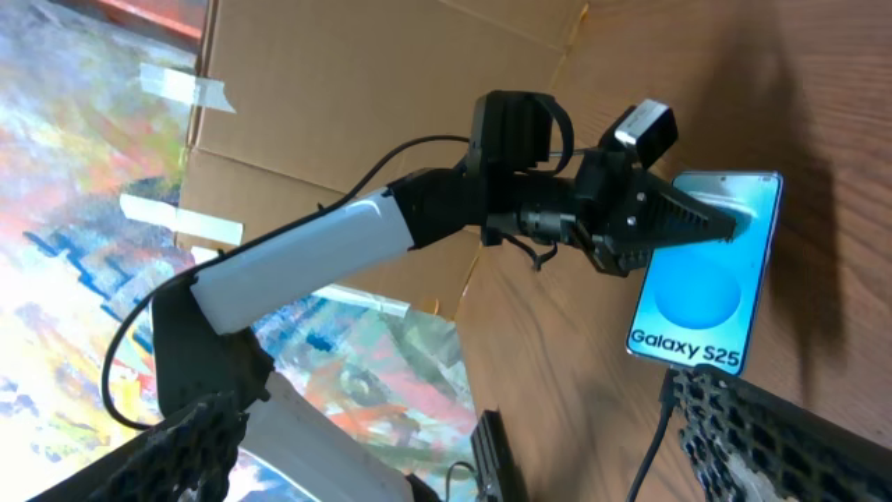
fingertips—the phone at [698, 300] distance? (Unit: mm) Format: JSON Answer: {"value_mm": 262}
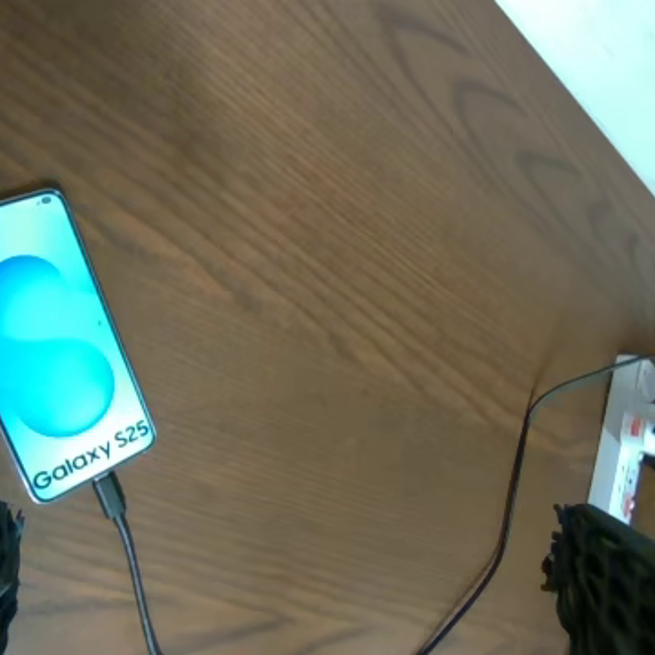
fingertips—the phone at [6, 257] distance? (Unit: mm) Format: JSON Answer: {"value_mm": 236}
